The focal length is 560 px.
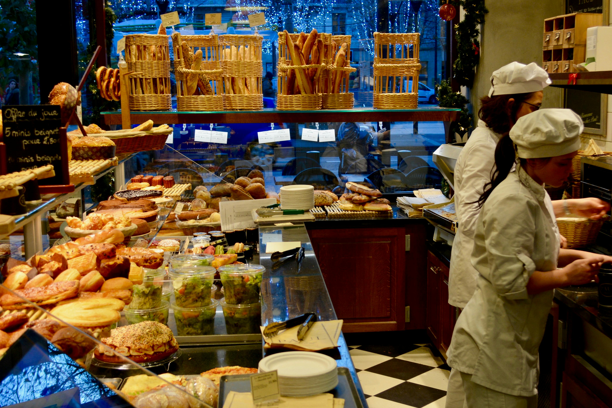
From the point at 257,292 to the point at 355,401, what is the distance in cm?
92

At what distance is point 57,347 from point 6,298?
0.60 ft

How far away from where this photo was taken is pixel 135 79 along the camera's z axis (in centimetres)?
457

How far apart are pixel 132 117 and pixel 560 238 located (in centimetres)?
350

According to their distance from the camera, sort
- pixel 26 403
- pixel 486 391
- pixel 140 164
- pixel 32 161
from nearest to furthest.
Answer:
pixel 26 403
pixel 32 161
pixel 486 391
pixel 140 164

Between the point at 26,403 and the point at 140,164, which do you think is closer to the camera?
the point at 26,403

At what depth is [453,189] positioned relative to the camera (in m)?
5.00

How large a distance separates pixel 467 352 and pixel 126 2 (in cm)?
462

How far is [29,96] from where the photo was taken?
4.90m

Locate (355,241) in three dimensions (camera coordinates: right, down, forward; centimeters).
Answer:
(40, 30, 452)

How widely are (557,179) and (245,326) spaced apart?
127cm

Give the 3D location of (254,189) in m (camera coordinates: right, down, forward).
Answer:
(-0.39, -0.11, 4.28)

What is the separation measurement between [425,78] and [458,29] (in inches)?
26.2

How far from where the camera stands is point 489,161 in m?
2.80

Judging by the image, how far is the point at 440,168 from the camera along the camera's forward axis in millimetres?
4160

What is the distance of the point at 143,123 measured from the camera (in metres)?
3.08

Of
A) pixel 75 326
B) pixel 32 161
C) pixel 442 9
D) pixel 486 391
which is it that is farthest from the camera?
pixel 442 9

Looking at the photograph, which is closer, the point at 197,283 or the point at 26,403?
the point at 26,403

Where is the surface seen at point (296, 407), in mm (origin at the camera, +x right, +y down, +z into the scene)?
(-24, 500, 1368)

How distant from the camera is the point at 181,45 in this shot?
4.45 meters

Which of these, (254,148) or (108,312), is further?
(254,148)

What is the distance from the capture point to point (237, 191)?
410 cm

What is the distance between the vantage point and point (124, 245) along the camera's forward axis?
248 centimetres
